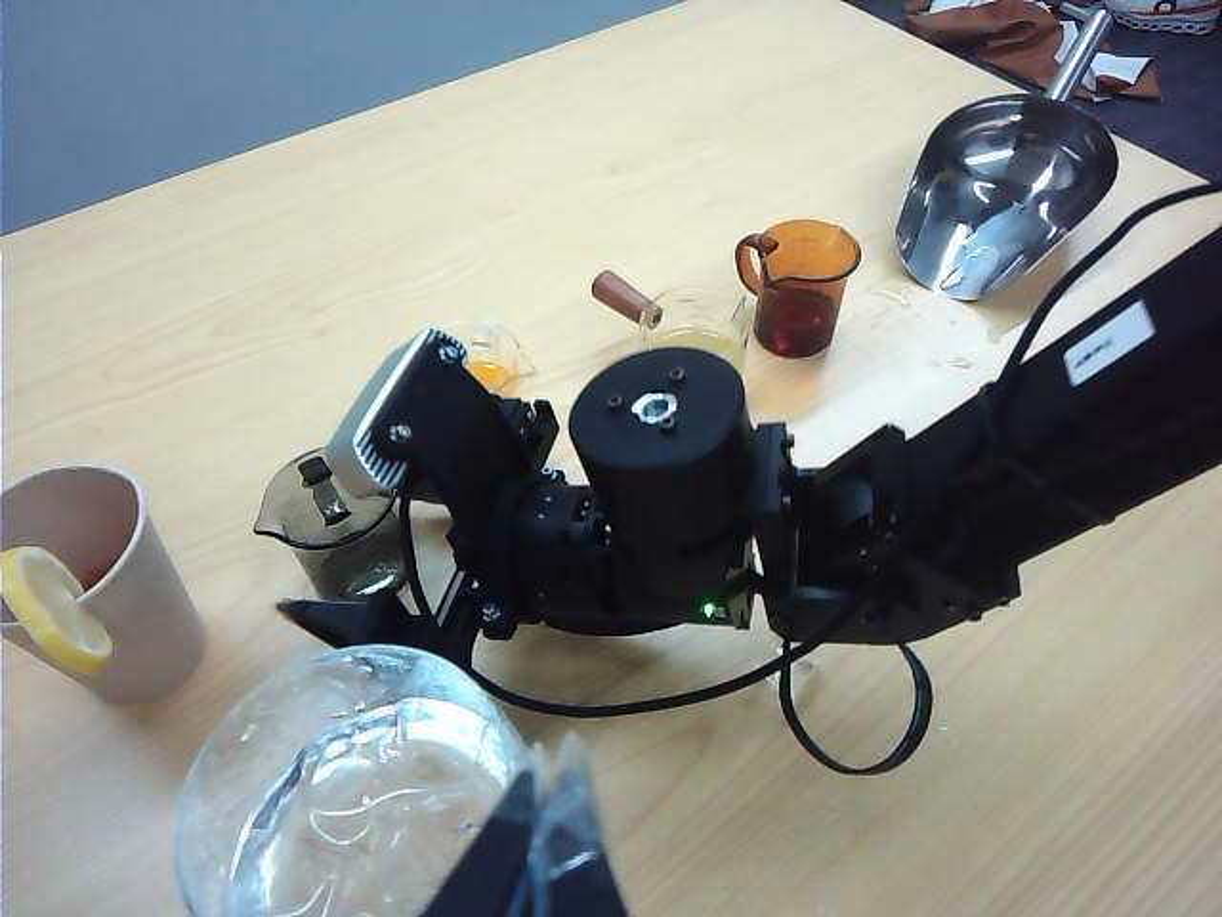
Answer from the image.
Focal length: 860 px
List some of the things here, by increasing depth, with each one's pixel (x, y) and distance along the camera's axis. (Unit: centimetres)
1. lemon slice: [39, 589]; 29.9 cm
2. white cup: [96, 520]; 37.6 cm
3. amber glass measuring cup: [799, 272]; 50.7 cm
4. metal ice scoop: [1001, 180]; 60.4 cm
5. brown cloth: [1022, 39]; 257.0 cm

